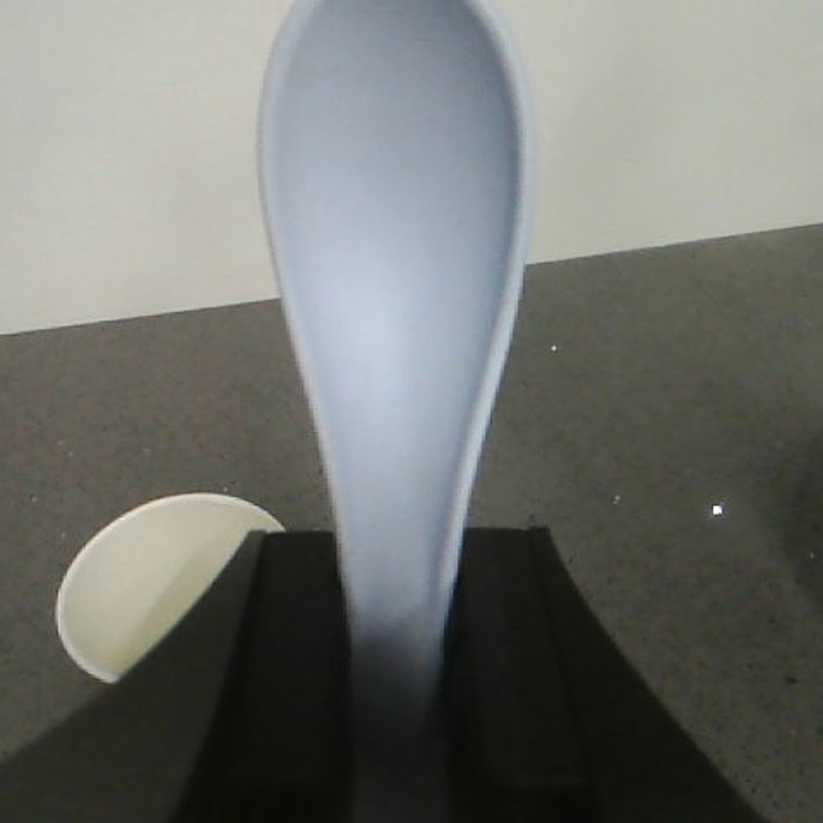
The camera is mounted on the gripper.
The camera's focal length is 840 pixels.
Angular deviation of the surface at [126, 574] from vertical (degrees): 14
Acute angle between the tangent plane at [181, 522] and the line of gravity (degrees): 17
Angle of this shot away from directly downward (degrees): 48
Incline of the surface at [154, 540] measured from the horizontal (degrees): 76
